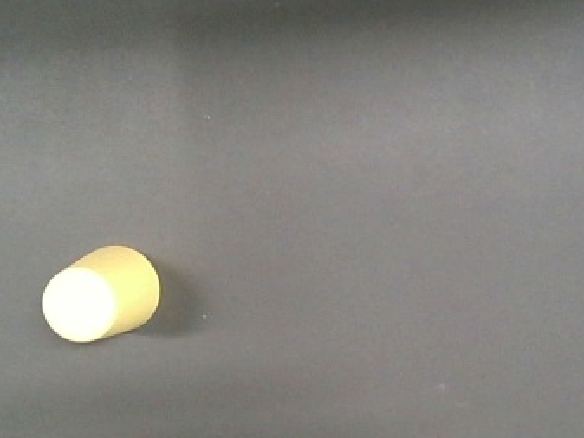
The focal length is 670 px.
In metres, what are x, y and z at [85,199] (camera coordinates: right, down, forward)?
(-0.177, -0.016, 0.590)

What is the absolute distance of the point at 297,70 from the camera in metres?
0.573

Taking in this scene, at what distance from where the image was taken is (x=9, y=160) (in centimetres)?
59.3

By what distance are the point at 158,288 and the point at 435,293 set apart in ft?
0.789

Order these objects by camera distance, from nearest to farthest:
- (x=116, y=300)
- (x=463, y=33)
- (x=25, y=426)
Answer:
(x=116, y=300)
(x=463, y=33)
(x=25, y=426)

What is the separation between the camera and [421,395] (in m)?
0.578

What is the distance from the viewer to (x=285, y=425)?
0.588 meters

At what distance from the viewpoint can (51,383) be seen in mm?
600

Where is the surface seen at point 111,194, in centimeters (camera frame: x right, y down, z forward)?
(-15.4, -2.0, 58.9)

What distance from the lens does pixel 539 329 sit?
1.866ft

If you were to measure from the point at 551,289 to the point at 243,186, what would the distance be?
0.922 feet

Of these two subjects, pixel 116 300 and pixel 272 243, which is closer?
pixel 116 300

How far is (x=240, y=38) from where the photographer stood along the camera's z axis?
1.888 feet

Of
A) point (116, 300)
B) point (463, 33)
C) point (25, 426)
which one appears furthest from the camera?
point (25, 426)

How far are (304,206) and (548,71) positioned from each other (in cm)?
23.5

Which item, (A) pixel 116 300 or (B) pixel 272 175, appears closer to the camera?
(A) pixel 116 300

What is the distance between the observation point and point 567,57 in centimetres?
55.8

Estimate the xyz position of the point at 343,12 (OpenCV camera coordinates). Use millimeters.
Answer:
(44, -171, 569)

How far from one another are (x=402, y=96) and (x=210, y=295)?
237mm

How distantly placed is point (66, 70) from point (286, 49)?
0.187 m

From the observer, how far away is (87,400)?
0.599 metres

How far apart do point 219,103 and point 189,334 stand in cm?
20.2

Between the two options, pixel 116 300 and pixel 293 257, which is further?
pixel 293 257
